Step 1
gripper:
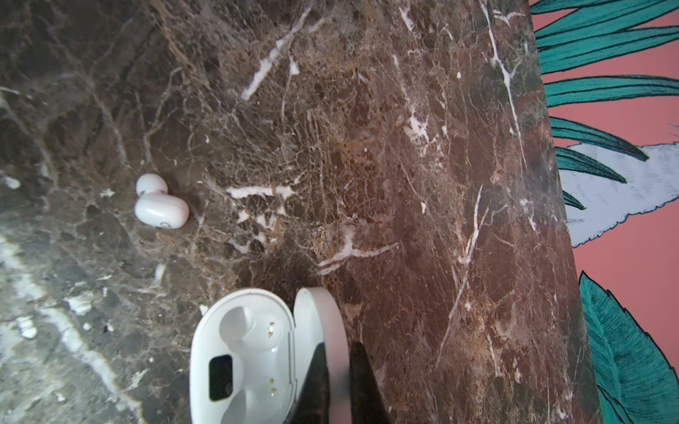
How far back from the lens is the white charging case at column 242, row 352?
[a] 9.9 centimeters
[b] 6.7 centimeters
[a] 9.9 centimeters
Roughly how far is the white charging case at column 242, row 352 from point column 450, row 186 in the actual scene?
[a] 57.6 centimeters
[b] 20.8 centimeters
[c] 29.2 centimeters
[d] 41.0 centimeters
[b] 20.8 centimeters
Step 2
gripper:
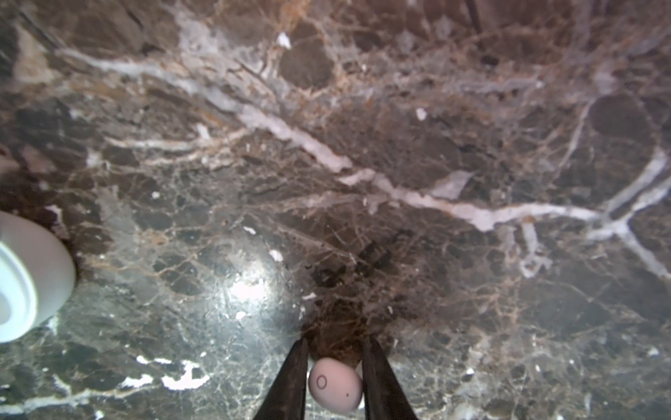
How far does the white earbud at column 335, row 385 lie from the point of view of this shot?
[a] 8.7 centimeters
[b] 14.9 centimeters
[a] 8.7 centimeters
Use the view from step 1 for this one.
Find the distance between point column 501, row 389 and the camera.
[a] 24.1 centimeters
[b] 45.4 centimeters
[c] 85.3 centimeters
[a] 24.1 centimeters
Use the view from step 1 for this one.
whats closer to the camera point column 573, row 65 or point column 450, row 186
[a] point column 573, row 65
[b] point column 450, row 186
[b] point column 450, row 186
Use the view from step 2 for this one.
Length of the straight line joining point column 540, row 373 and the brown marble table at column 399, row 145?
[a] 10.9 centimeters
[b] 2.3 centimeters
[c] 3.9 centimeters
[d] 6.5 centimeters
[a] 10.9 centimeters
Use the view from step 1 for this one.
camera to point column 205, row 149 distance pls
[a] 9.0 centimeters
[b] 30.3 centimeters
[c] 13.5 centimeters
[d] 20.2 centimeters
[c] 13.5 centimeters
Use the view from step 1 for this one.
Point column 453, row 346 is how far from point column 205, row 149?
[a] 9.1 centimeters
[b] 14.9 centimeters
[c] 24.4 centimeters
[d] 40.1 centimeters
[c] 24.4 centimeters
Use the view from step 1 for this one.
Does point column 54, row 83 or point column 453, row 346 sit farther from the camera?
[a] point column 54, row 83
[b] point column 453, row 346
[b] point column 453, row 346
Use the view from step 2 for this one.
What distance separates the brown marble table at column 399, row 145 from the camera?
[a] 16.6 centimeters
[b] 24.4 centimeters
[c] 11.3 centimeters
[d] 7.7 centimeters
[d] 7.7 centimeters
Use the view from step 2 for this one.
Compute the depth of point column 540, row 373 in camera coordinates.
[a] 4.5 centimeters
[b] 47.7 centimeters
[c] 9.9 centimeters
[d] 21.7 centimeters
[c] 9.9 centimeters
